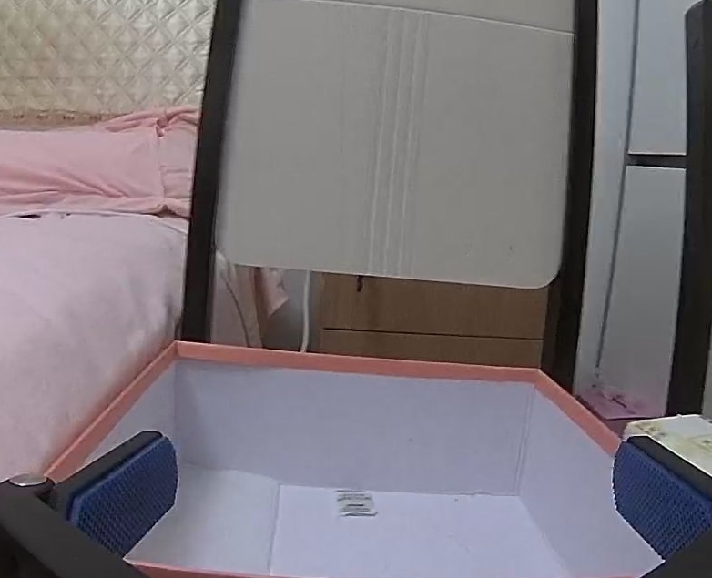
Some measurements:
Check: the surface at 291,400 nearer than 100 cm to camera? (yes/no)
yes
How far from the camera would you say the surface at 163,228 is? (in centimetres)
74.2 cm
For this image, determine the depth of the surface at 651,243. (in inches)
53.7 in
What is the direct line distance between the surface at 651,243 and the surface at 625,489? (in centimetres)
137.1 cm
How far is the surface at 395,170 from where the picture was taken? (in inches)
22.1 in
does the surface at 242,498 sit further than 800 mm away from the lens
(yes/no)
no
